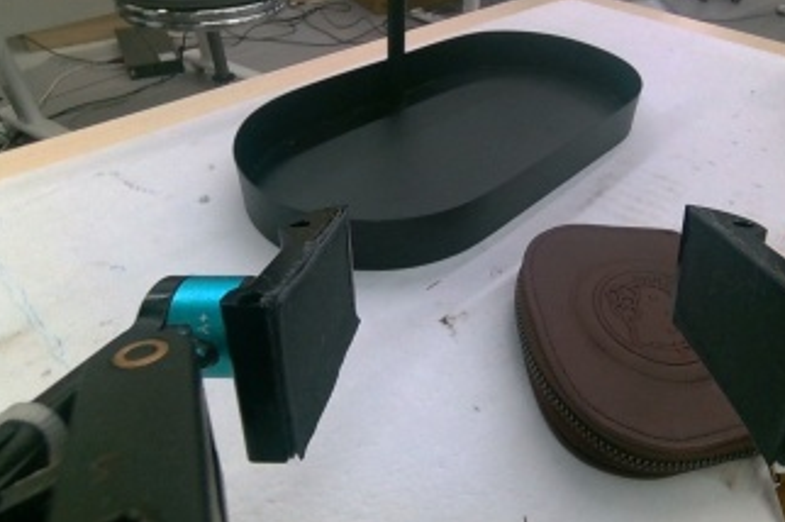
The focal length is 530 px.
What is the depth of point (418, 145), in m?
0.343
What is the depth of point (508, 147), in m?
0.347
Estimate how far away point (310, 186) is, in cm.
30.0
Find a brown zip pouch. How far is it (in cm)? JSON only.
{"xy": [637, 413], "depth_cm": 16.9}
